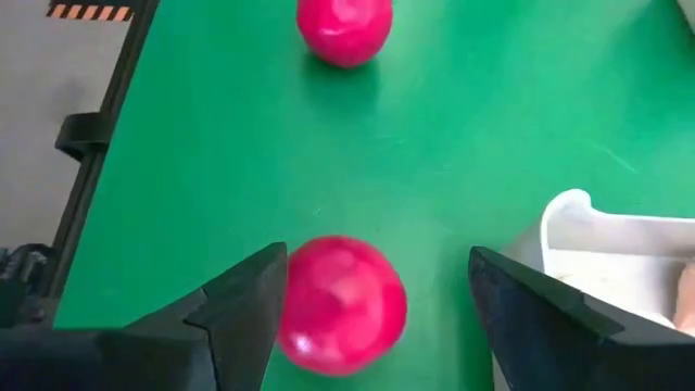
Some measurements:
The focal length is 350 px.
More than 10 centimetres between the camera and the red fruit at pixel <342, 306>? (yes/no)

yes

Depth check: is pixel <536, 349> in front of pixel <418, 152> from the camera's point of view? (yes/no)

yes

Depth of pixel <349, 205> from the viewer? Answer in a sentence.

That's 23.5 centimetres.

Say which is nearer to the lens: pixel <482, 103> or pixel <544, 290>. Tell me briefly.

Pixel <544, 290>, it seems.

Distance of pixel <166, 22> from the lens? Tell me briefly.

29.0 centimetres from the camera.

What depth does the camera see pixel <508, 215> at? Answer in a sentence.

The depth is 23.6 centimetres.

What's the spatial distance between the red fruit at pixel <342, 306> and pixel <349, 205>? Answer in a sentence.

I get 9.4 centimetres.

